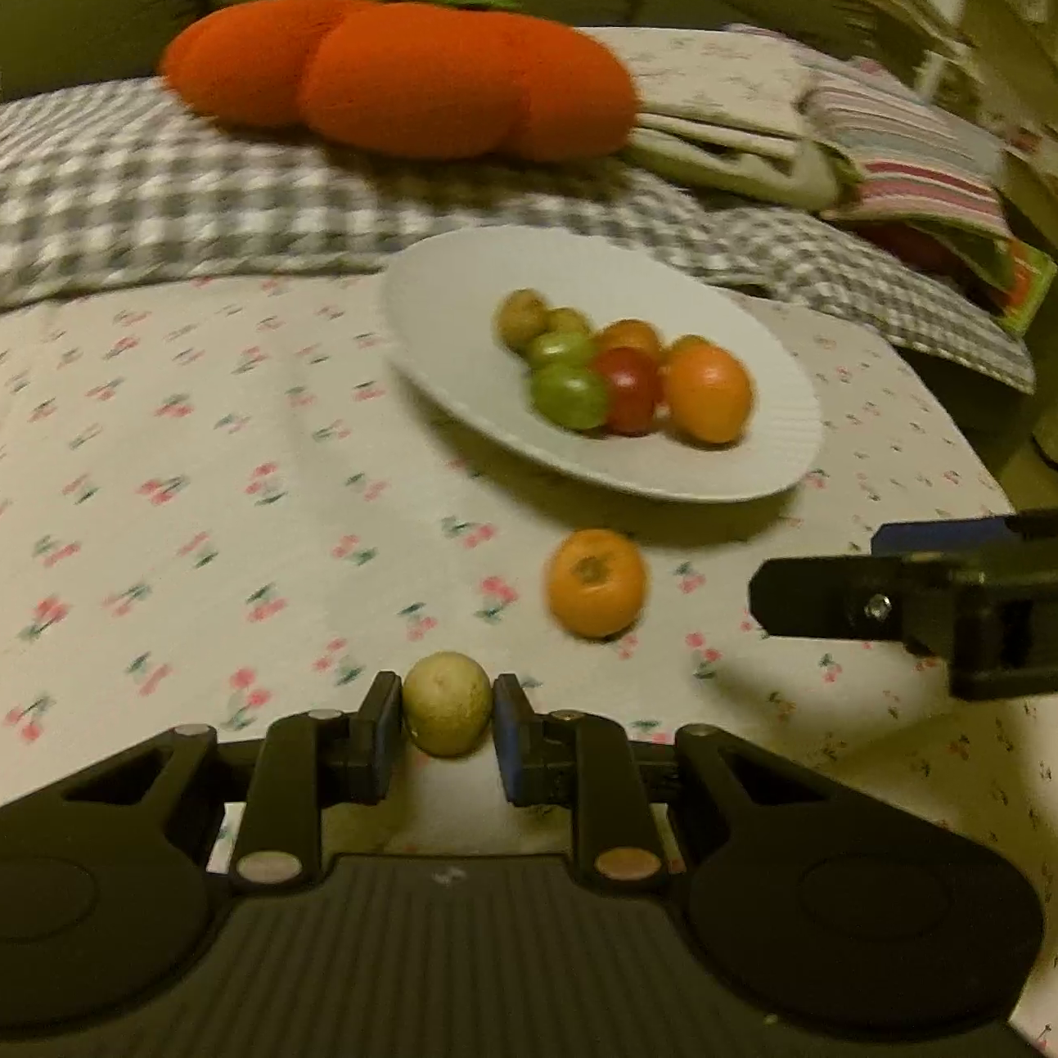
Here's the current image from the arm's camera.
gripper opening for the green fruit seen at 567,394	3.1 cm
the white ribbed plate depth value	27.9 cm
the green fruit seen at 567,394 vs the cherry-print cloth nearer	The cherry-print cloth
